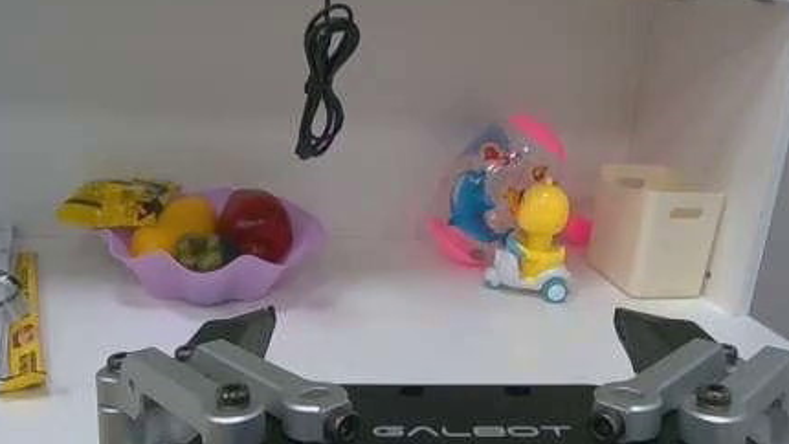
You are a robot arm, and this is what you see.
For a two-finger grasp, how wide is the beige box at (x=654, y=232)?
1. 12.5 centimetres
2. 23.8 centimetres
1.
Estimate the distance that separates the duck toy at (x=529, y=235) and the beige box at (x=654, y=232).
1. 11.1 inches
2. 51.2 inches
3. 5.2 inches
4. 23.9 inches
3.
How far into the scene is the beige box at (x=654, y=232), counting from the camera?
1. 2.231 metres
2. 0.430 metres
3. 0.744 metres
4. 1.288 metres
3.
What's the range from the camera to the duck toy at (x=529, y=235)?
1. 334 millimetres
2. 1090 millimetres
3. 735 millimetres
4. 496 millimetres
3.
